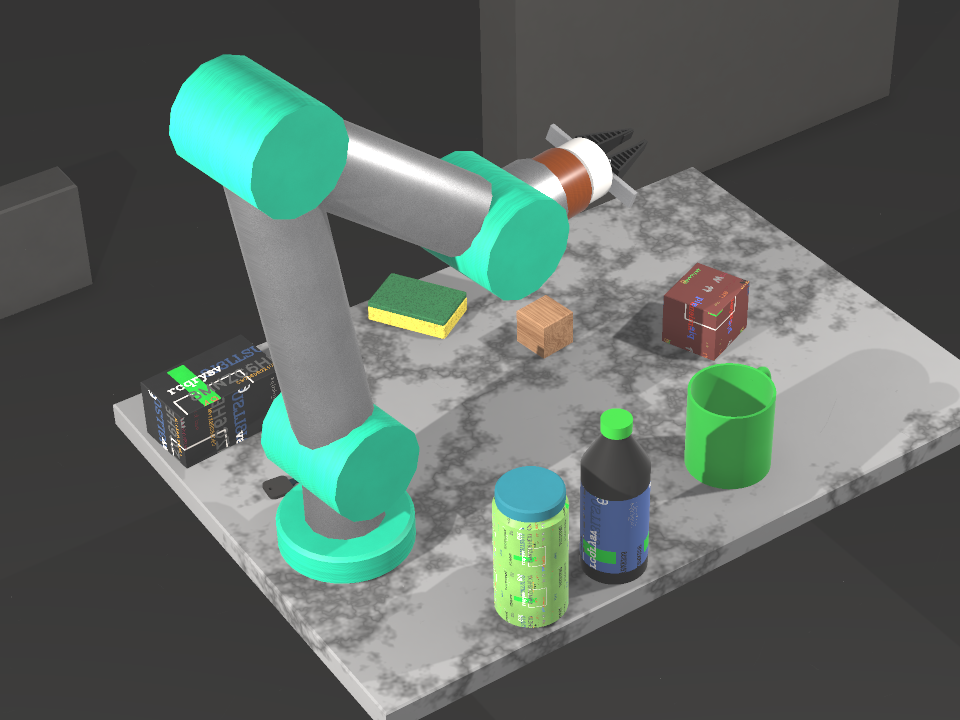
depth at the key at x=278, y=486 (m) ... 2.32
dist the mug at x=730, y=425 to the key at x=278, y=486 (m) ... 0.46
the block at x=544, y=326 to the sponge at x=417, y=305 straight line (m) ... 0.15
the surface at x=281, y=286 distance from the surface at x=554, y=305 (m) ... 0.55
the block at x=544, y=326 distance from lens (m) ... 2.46
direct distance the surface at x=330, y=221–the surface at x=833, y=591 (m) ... 1.28
